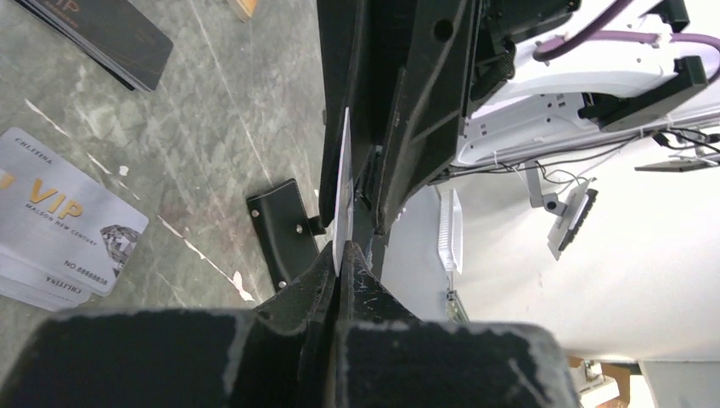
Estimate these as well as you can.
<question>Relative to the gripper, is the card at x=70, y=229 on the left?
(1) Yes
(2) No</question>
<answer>1</answer>
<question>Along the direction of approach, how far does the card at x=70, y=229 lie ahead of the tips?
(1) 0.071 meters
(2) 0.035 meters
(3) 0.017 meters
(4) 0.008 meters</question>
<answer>2</answer>
